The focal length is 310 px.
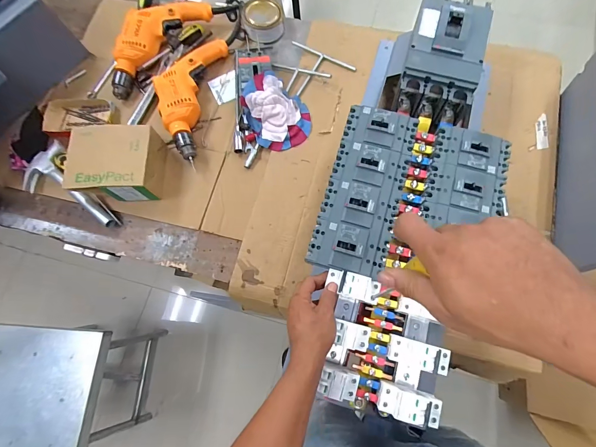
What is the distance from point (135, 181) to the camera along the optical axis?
0.655 meters

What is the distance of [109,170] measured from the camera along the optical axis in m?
0.655

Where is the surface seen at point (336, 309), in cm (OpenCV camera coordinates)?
(6.7, 14.6, 52.7)

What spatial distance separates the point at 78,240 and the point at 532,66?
3.706ft

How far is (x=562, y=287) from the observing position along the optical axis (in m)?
0.181

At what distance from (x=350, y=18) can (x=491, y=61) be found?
1420 mm

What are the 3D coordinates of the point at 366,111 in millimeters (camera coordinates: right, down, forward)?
(125, -203, 558)

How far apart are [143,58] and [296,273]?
64.5 centimetres

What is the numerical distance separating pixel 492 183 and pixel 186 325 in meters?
1.273

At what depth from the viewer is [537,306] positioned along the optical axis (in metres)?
0.181

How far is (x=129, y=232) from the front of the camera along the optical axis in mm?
715

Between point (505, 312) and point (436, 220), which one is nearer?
point (505, 312)

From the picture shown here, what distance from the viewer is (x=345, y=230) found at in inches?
19.52

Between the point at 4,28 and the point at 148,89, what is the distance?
29.0 centimetres

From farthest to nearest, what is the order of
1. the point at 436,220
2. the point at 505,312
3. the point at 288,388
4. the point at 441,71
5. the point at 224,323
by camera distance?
the point at 224,323, the point at 441,71, the point at 436,220, the point at 288,388, the point at 505,312

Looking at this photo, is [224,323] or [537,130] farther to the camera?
[224,323]

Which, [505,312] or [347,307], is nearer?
[505,312]

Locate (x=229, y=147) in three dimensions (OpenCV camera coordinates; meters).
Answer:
(-0.161, -0.182, 0.763)

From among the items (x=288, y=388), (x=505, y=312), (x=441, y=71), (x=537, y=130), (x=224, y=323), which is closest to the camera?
(x=505, y=312)

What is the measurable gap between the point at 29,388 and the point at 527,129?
1.492 metres

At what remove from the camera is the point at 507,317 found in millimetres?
189

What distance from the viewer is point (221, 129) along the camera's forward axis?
770 millimetres

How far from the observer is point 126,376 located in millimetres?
1249
